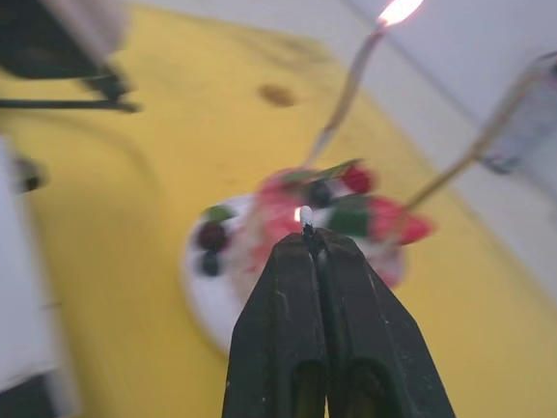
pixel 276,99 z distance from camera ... 37 centimetres
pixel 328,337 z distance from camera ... 7 centimetres
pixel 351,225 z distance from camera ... 17 centimetres
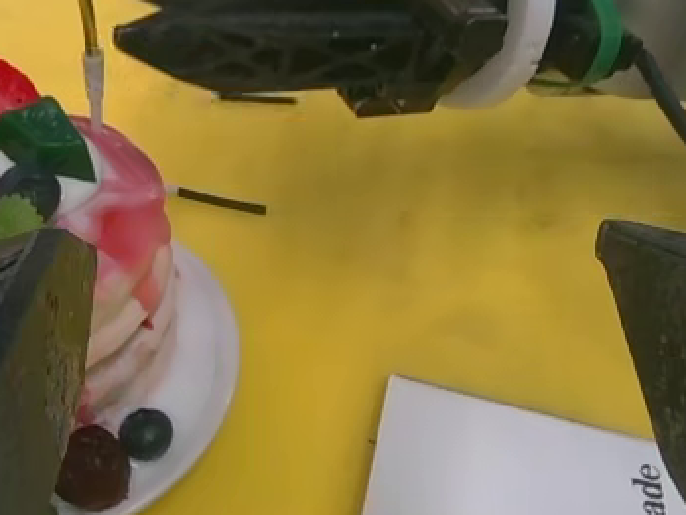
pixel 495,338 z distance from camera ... 27 centimetres
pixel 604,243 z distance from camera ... 10 centimetres
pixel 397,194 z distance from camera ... 31 centimetres
